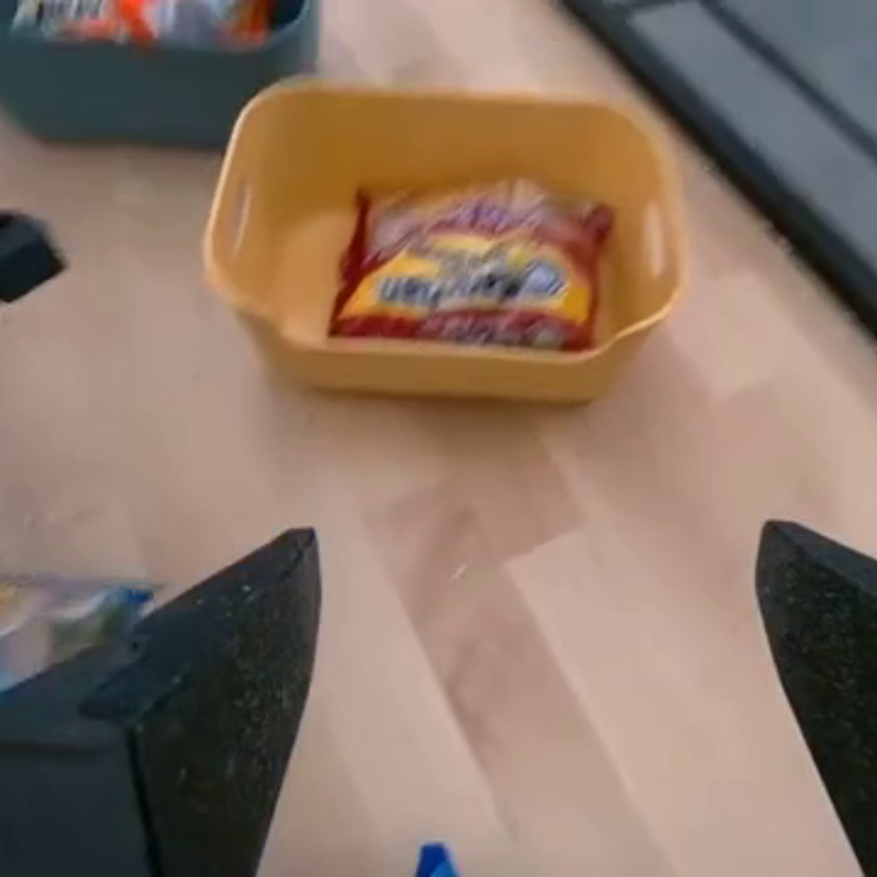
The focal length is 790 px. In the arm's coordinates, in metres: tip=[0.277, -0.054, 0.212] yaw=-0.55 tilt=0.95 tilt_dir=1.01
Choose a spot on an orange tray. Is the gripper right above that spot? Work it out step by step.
Orange tray: pixel (332, 142)
Going straight down, the gripper lands at: (477, 817)
Gap right in the image: about -0.073 m
Gap up in the image: about 0.313 m
Image right, in the arm's axes = (cos(yaw), sin(yaw)) = (cos(-0.55), sin(-0.55)) = (0.853, -0.523)
Image up, in the arm's axes = (-sin(yaw), cos(yaw)) = (0.523, 0.853)
Move = gap right * image right + gap up * image up = -0.073 * (0.853, -0.523) + 0.313 * (0.523, 0.853) = (0.101, 0.305) m
New position = tip + move = (0.277, -0.054) + (0.101, 0.305) = (0.378, 0.251) m
Length of the move = sqrt(0.101^2 + 0.305^2) = 0.321 m
Lined up (within 0.02 m)? 0.321 >= 0.02, so no
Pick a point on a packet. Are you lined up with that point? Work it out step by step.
Packet: pixel (473, 259)
Going straight down, the gripper lands at: (477, 817)
Gap right in the image: about 0.000 m
Gap up in the image: about 0.231 m
Image right, in the arm's axes = (cos(yaw), sin(yaw)) = (cos(-0.55), sin(-0.55)) = (0.853, -0.523)
Image up, in the arm's axes = (-sin(yaw), cos(yaw)) = (0.523, 0.853)
Move = gap right * image right + gap up * image up = 0.000 * (0.853, -0.523) + 0.231 * (0.523, 0.853) = (0.121, 0.197) m
New position = tip + move = (0.277, -0.054) + (0.121, 0.197) = (0.398, 0.143) m
Length of the move = sqrt(0.121^2 + 0.197^2) = 0.231 m
Lined up (within 0.02 m)? 0.231 >= 0.02, so no
